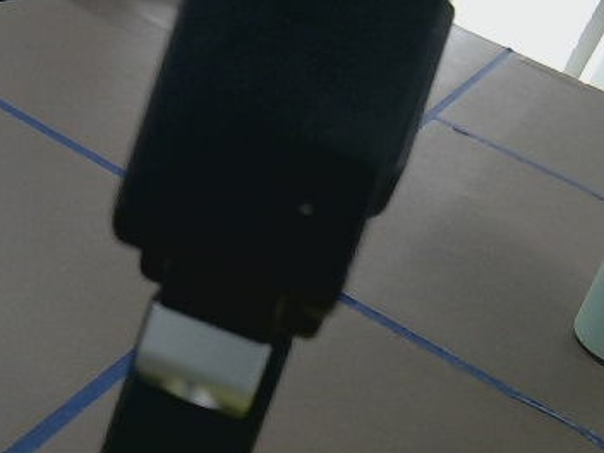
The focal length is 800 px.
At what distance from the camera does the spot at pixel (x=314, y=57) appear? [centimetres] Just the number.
10.5
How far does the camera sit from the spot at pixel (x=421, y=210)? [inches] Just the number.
27.9
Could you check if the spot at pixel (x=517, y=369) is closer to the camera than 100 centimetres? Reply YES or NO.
YES
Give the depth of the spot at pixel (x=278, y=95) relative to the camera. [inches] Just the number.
4.1
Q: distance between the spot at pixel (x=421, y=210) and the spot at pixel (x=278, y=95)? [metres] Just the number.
0.613
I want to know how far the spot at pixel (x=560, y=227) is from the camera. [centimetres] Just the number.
76.8
